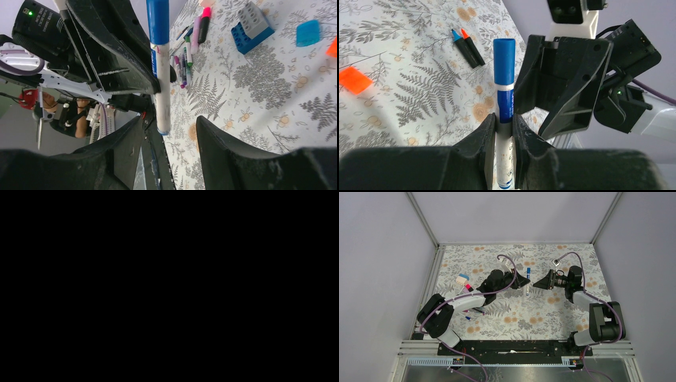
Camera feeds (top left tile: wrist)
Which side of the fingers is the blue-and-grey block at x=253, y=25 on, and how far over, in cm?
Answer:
right by 14.1 centimetres
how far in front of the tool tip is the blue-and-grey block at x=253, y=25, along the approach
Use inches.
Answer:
7.7 inches
